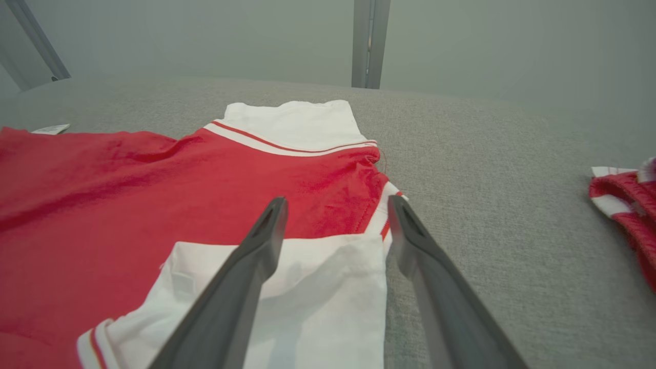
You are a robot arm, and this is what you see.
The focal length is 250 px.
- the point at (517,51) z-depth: 0.526 metres
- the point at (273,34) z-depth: 0.608 metres
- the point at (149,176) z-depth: 0.197 metres
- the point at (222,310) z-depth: 0.061 metres
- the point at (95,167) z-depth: 0.204 metres
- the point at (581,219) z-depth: 0.175 metres
